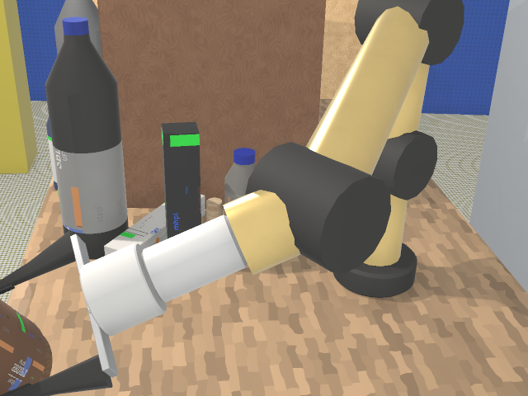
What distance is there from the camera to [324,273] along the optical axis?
0.889 meters

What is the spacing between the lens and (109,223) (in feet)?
2.928

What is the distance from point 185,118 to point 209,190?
0.397 feet

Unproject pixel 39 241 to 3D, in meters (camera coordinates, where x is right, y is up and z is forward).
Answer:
(-0.317, -0.061, 0.947)

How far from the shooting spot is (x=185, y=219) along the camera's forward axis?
0.871 meters

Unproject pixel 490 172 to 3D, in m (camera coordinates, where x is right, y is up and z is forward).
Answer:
(0.858, 0.095, 2.542)

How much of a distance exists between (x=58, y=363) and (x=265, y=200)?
0.343 metres

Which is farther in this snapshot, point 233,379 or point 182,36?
point 182,36

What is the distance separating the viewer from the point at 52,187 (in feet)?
3.615

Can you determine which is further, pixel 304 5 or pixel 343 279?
pixel 304 5

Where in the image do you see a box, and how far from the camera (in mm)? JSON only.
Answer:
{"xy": [181, 176], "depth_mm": 843}

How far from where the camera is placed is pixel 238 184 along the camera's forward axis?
0.908 meters

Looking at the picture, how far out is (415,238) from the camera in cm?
97.7

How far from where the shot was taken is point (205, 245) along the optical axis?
20.63 inches

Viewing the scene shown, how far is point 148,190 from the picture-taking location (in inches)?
40.56

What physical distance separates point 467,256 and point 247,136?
358 millimetres

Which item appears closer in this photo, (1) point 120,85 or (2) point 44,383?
(2) point 44,383

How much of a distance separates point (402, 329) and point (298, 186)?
0.343 meters
